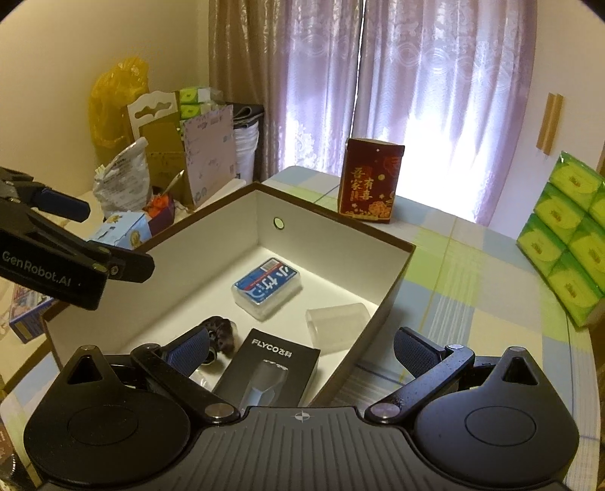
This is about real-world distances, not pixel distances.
The distance separating pixel (374, 216) and pixel (438, 228) is roughly 15.0 centimetres.
Looking at pixel (296, 273) and pixel (374, 216), the one further back is pixel (374, 216).
The distance between the camera and the desk at (473, 287) comes out to 41.5 centimetres.
The direct distance between pixel (275, 215) and the desk at (473, 287) works out to 34.7 centimetres.
